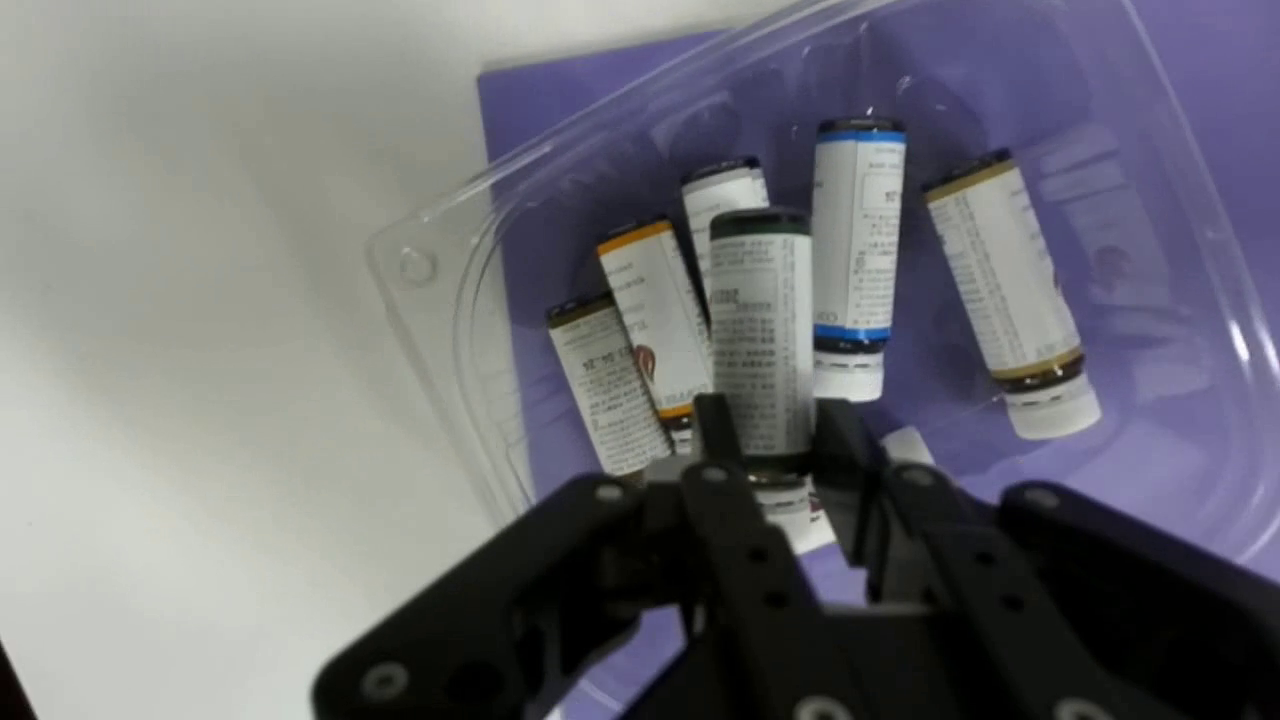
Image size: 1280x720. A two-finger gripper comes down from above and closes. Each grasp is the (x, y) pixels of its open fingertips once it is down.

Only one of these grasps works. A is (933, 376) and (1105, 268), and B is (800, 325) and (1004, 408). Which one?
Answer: A

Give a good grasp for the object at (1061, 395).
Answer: [[922, 323], [1088, 264]]

